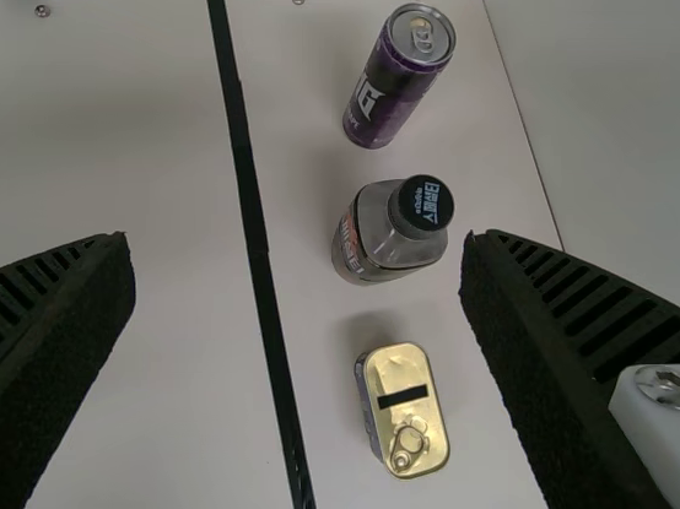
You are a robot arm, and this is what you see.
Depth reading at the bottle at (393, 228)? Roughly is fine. 32 cm
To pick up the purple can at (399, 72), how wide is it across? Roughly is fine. 5 cm
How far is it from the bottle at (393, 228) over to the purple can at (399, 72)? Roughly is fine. 12 cm
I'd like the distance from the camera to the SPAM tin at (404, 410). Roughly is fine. 38 cm
